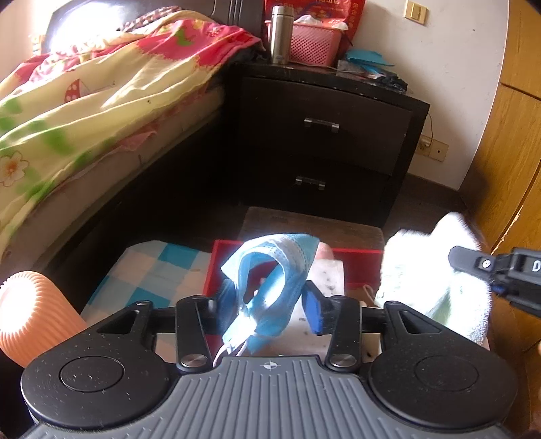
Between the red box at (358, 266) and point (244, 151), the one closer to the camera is the red box at (358, 266).
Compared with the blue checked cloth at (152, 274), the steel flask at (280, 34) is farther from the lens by 0.222 meters.
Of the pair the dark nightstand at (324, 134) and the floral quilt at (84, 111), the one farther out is the dark nightstand.
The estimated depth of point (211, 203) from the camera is 0.728 meters.
